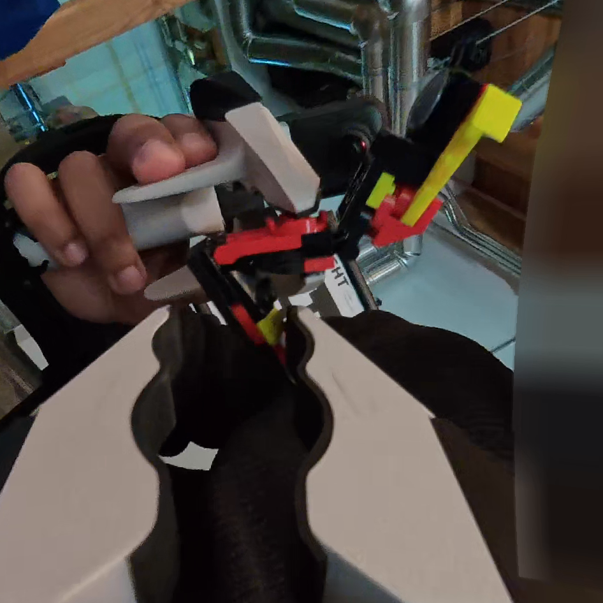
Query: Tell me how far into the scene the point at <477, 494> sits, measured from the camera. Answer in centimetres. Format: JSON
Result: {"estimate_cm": 8.0}
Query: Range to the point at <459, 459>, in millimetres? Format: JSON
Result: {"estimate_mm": 87}
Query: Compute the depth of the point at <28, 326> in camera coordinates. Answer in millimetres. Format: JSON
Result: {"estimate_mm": 282}
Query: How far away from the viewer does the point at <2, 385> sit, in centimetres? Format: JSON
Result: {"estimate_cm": 48.1}
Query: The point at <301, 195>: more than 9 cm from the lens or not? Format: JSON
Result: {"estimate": true}
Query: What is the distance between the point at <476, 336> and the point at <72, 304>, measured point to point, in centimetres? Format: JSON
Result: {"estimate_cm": 309.2}
